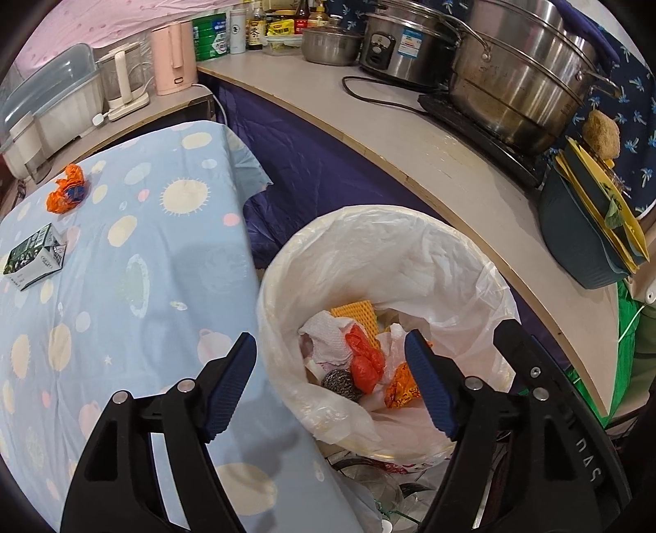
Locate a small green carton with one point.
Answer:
[35,256]

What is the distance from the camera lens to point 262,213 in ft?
2.928

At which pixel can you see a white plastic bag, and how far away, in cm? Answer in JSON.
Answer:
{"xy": [410, 229], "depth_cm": 28.3}

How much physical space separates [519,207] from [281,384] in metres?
0.407

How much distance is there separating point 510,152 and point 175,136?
58.0 cm

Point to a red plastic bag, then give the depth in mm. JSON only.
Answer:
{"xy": [365, 361], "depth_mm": 312}

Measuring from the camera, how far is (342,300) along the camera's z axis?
1.274 feet

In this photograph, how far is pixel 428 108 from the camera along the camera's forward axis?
38.5 cm

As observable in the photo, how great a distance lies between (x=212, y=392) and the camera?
7.0 cm

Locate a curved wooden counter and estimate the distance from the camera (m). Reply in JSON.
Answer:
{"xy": [451, 164], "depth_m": 0.327}

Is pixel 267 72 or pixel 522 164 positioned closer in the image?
pixel 522 164

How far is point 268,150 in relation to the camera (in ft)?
2.096

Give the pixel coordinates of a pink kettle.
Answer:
(174,57)

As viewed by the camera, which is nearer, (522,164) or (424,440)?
(424,440)

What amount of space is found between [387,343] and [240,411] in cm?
24.6

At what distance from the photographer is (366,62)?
1.646 feet

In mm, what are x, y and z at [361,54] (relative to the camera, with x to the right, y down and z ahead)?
(88, -584, 511)

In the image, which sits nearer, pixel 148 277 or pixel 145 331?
pixel 145 331

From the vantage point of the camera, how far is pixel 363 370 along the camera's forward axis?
0.306 m

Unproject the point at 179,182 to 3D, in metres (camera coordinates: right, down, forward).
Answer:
(-0.196, -0.110, 0.277)

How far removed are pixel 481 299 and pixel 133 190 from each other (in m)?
0.461

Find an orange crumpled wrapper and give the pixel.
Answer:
[65,190]

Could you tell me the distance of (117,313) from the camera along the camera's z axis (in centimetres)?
18.1
